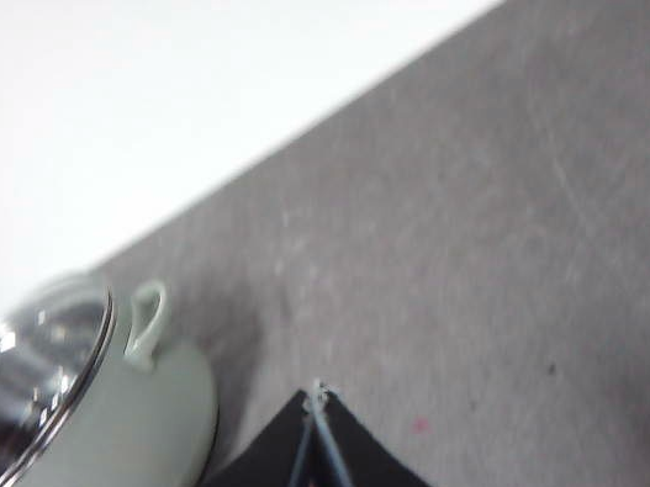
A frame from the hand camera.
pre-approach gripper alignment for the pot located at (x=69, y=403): Left: 15.7cm and down: 11.9cm
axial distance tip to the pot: 18.8cm
